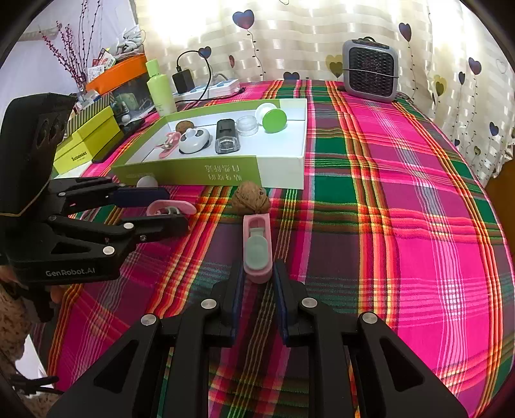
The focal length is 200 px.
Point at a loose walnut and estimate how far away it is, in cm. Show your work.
Position in the image: (251, 201)
Endpoints: (230, 199), (267, 196)
Size in pixels = √((267 - 230)² + (199 - 196)²) = 37 px
Physical size ≈ 2.7 cm
Distance from the camera = focal length · physical size / size in pixels = 200 · 2.7 / 37 = 14.6 cm
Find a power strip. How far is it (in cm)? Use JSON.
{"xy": [222, 88], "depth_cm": 40.3}
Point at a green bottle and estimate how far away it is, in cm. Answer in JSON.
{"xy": [159, 87], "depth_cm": 33.3}
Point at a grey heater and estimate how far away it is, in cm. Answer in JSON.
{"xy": [370, 69], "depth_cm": 25.6}
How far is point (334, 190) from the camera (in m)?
0.162
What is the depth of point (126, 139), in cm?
36.8
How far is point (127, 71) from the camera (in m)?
0.397
